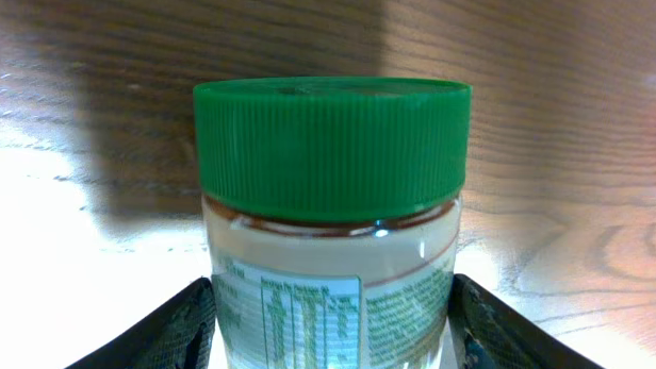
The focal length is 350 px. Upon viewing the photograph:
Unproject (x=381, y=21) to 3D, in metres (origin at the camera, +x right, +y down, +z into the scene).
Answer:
(0.020, -0.059, 0.125)

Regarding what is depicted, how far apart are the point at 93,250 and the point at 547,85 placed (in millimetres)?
210

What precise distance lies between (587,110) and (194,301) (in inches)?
8.87

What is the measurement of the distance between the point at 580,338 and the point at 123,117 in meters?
0.363

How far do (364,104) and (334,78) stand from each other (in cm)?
6.4

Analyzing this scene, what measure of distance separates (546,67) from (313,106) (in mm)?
164

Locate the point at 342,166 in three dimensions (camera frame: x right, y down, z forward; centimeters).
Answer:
(0.3, -0.3, 6.4)

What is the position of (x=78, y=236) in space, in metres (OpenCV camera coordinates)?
(-0.075, 0.016, 0.102)

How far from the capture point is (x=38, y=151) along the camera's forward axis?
9.2 cm

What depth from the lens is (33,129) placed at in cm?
9.0

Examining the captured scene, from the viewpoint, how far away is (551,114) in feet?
0.602

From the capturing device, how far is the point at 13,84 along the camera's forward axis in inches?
3.37

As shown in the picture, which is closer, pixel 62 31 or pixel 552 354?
pixel 552 354

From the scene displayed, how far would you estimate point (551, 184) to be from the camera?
0.665ft

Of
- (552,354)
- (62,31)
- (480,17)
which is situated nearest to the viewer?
(552,354)

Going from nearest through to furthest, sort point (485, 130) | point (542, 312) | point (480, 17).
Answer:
point (480, 17)
point (485, 130)
point (542, 312)

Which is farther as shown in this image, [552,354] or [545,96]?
[545,96]

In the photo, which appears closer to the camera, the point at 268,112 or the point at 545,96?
the point at 268,112

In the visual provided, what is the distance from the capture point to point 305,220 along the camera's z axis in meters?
0.067

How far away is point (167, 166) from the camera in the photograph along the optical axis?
0.107 m

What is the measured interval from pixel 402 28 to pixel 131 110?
0.097 metres

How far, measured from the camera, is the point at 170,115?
10.3cm

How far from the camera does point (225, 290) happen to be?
81 millimetres
